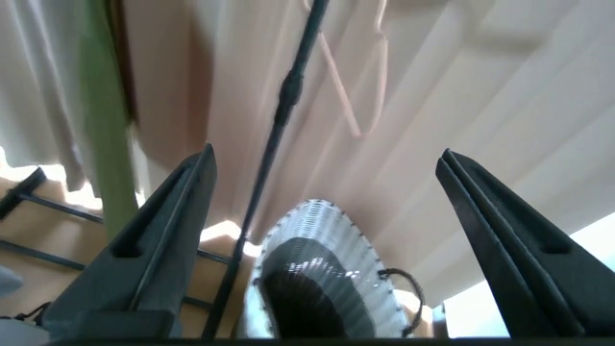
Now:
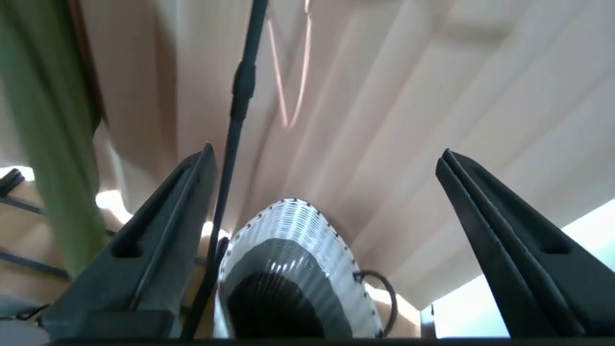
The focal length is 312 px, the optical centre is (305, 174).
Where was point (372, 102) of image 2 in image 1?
[401, 107]
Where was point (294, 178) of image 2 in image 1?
[318, 180]
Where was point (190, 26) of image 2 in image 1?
[229, 32]
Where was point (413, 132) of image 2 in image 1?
[438, 136]
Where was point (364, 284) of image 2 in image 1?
[389, 281]
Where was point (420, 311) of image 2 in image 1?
[432, 310]
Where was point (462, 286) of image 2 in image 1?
[475, 286]
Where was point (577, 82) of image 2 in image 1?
[601, 91]
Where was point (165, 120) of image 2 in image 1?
[195, 122]
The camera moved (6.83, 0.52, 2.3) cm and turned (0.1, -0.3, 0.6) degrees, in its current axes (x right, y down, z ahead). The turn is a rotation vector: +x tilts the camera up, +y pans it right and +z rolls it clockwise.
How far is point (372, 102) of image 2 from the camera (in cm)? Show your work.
Match in image 1: (401, 107)
Lens distortion: small
Without the rotation = (401, 107) rotated by (-0.1, 0.3, -0.6) degrees = (402, 106)
Parallax in x = 402 - 372 = 30 px
Pixels from centre = 402 - 305 = 97 px
Depth = (focal length · move right - pixels from centre · move ahead) / parallax = (312 · 6.83 - 97 · 2.3) / 30 = (2130.96 - 223.1) / 30 = 1907.86 / 30 = 63.6 cm
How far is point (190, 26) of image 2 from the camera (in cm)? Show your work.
Match in image 1: (229, 32)
Lens distortion: small
Without the rotation = (229, 32) rotated by (-0.1, 0.3, -0.6) degrees = (229, 34)
Parallax in x = 229 - 190 = 39 px
Pixels from centre = 229 - 305 = -76 px
Depth = (focal length · move right - pixels from centre · move ahead) / parallax = (312 · 6.83 - (-76) · 2.3) / 39 = (2130.96 - (-174.8)) / 39 = 2305.76 / 39 = 59.1 cm
